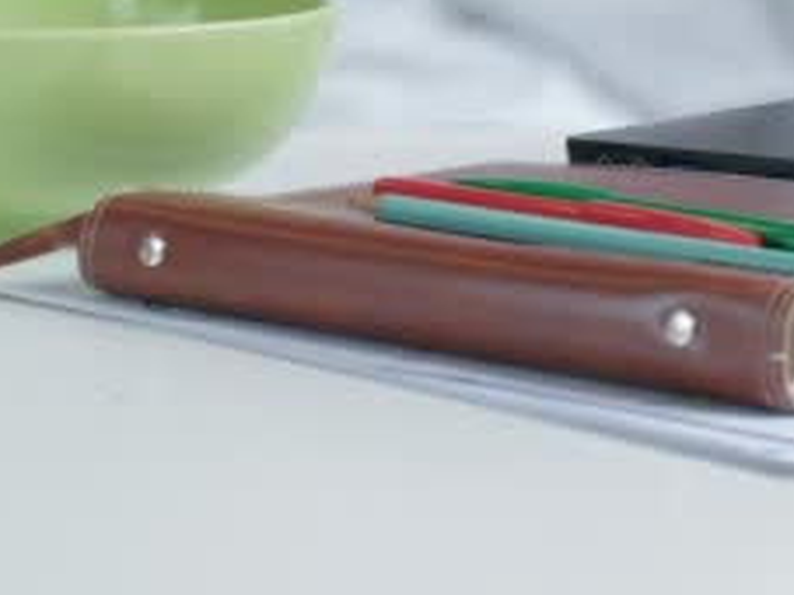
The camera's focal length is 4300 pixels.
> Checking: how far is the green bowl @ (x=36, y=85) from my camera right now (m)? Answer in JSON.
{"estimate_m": 1.145}
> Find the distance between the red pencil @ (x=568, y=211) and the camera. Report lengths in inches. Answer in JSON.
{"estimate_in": 40.4}
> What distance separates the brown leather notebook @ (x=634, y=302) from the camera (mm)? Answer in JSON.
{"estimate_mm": 960}
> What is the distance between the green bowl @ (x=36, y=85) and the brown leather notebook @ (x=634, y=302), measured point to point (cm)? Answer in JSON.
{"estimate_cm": 24.3}
